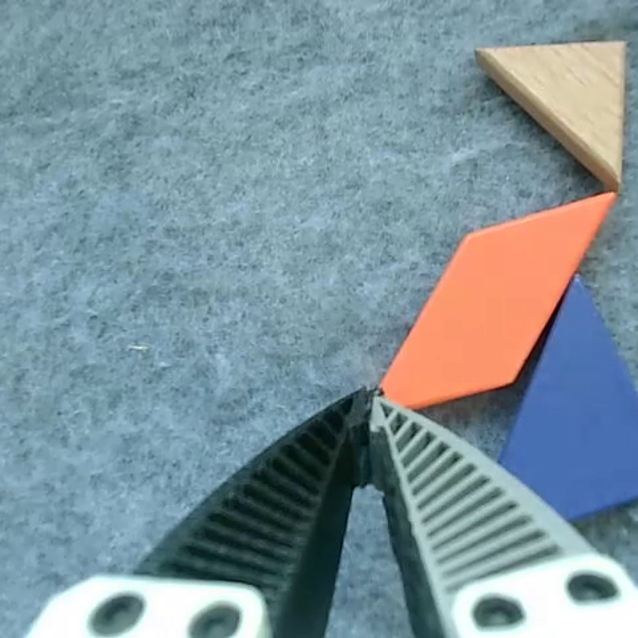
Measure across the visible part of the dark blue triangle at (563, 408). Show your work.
Real size ≈ 2.7 cm
Edge pixels: (509, 434), (630, 378)
Apparent size = √((630 - 509)² + (434 - 378)²) = 133 px
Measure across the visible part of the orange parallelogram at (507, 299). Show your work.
Real size ≈ 2.5 cm
Edge pixels: (448, 266), (547, 322)
Apparent size = √((547 - 448)² + (322 - 266)²) = 114 px
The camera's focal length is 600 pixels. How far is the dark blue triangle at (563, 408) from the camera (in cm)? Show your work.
Distance from the camera = focal length · real size / apparent size = 600 · 2.7 / 133 = 12.2 cm
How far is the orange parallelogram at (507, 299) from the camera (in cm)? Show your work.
Distance from the camera = focal length · real size / apparent size = 600 · 2.5 / 114 = 13.2 cm
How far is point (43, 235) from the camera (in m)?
0.170
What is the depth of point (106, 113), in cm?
17.2
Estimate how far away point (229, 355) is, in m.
0.153
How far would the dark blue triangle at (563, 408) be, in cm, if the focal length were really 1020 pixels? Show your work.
Distance from the camera = focal length · real size / apparent size = 1020 · 2.7 / 133 = 20.7 cm
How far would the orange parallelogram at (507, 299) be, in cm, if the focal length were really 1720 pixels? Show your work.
Distance from the camera = focal length · real size / apparent size = 1720 · 2.5 / 114 = 37.7 cm
